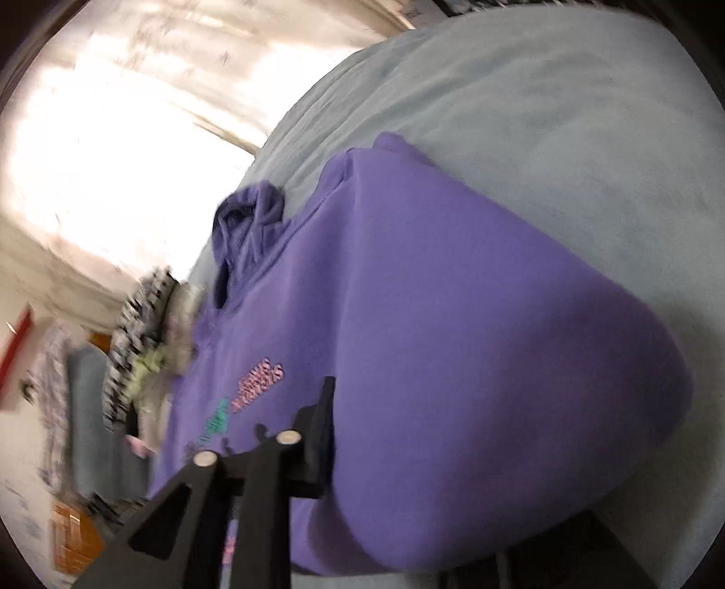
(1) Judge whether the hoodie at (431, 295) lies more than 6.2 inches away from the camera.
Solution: no
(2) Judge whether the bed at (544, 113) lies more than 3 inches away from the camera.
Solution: yes
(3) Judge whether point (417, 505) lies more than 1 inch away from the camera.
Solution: yes
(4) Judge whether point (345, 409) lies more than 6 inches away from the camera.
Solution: no
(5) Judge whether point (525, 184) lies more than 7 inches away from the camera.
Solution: no
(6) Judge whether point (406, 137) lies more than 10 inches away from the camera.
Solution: no
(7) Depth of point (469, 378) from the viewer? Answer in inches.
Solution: 2.9 inches
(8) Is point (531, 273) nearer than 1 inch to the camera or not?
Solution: no
